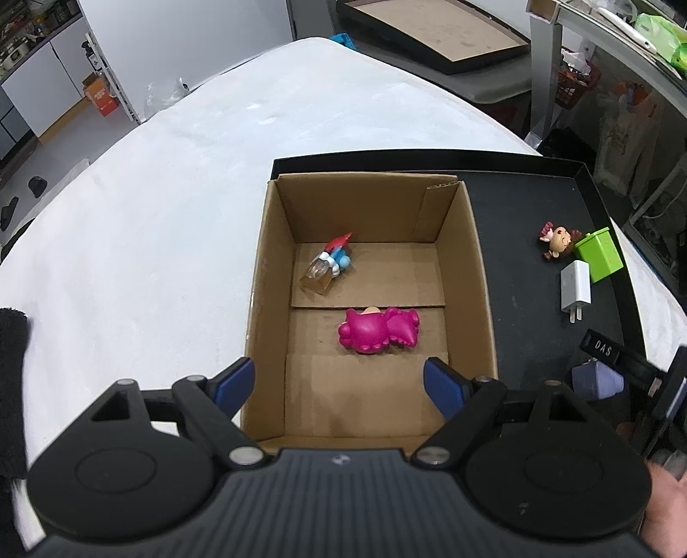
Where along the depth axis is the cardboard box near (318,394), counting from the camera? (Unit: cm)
25.8cm
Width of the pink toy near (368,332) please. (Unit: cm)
3.4cm
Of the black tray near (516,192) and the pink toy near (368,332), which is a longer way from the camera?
the black tray
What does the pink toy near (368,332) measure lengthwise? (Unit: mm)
65mm
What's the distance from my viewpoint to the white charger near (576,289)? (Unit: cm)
26.0cm
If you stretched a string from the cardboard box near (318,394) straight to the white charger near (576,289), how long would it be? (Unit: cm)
27.2cm
